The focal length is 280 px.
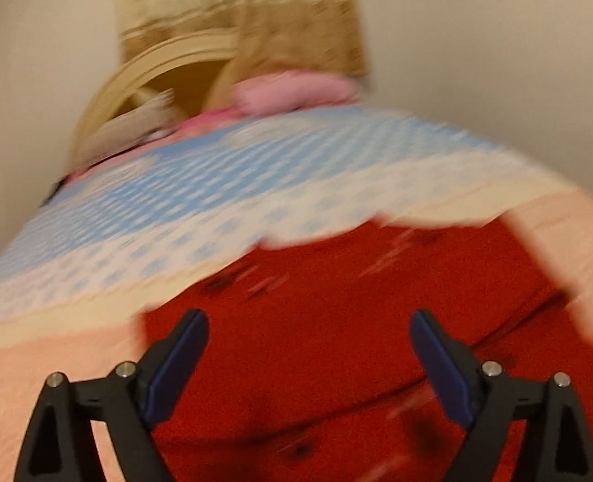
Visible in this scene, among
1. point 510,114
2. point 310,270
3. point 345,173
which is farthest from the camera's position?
point 510,114

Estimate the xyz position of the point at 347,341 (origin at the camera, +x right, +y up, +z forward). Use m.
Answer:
(0.042, -0.083, 0.217)

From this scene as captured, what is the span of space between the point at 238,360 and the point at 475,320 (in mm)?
206

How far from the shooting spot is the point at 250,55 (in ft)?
4.43

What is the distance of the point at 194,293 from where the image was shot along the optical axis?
0.997 ft

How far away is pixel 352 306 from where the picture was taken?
248 millimetres

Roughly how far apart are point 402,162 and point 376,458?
0.54 metres

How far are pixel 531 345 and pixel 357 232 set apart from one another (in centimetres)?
25.0

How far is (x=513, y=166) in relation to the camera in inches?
19.12

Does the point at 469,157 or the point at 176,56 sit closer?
the point at 469,157

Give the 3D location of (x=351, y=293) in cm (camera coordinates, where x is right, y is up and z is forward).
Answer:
(5.3, -5.1, 26.2)

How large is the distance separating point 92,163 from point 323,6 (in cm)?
162.6

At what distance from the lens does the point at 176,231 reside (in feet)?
1.43

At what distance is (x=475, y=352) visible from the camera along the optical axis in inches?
7.33

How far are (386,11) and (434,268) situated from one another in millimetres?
2045

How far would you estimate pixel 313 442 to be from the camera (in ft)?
0.50

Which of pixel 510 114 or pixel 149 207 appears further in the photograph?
pixel 510 114

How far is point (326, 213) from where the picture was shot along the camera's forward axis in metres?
0.42

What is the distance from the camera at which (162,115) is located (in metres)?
1.29

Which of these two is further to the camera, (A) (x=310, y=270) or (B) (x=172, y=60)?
(B) (x=172, y=60)

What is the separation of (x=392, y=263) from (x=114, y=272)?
0.39 m

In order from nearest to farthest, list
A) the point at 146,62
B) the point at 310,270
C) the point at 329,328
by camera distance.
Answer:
the point at 329,328, the point at 310,270, the point at 146,62

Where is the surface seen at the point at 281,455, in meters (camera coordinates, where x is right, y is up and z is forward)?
(-0.011, -0.141, 0.144)
